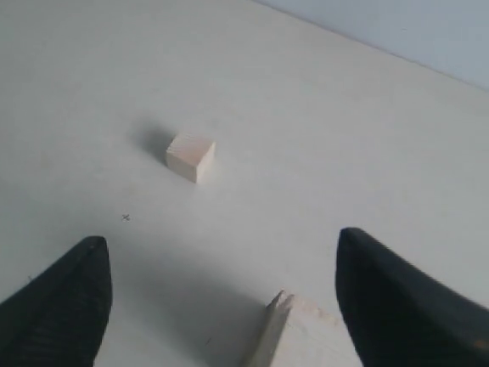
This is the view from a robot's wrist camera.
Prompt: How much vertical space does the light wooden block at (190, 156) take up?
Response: 4.2 cm

